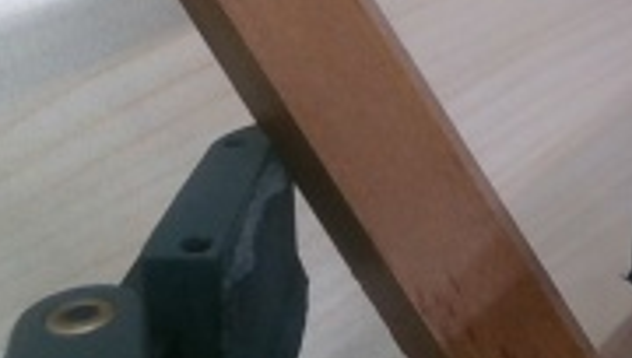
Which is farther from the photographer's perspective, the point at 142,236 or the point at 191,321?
the point at 142,236

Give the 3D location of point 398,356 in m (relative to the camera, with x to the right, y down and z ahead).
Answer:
(0.017, 0.036, 0.156)

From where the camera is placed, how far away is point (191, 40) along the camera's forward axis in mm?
192

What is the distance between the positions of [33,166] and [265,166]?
9.4 cm

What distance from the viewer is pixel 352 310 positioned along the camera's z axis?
0.523 feet

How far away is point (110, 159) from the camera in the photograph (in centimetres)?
16.8

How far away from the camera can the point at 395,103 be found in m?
0.088

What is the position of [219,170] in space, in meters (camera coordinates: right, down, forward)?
(-0.010, -0.001, 0.086)

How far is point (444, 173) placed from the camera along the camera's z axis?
88 mm

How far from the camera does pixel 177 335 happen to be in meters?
0.072

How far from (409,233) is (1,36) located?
133mm

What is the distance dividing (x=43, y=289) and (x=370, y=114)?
8.9cm

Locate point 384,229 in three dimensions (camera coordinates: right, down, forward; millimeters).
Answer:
(8, 5, 82)

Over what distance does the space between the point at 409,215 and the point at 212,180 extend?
22mm

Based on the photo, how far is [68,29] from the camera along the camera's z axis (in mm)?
186

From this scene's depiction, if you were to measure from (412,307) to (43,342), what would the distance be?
0.118 feet

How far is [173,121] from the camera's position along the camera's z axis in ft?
0.581

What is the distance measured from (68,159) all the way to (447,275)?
4.19 inches

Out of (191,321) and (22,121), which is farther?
(22,121)

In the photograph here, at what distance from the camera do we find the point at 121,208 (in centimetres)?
16.2
